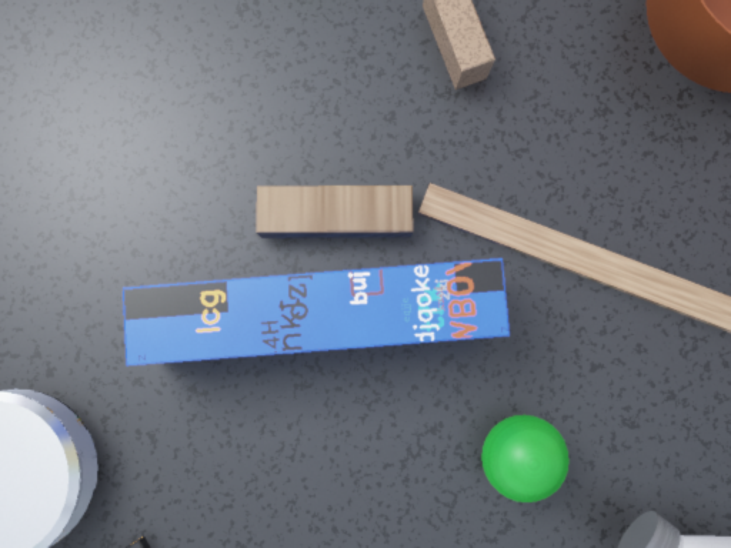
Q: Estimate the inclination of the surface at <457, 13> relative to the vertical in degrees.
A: 90
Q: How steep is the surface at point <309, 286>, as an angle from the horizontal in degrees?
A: 0
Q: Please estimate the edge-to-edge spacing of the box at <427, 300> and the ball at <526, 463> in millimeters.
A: 41
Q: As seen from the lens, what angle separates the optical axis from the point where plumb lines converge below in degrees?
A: 5
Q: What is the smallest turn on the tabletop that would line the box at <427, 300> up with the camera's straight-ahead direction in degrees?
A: 85
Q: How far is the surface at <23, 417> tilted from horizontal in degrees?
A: 1
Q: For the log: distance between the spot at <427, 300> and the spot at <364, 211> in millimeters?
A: 70
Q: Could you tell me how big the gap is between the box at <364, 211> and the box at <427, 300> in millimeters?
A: 21
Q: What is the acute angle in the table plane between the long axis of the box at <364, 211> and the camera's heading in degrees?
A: 89
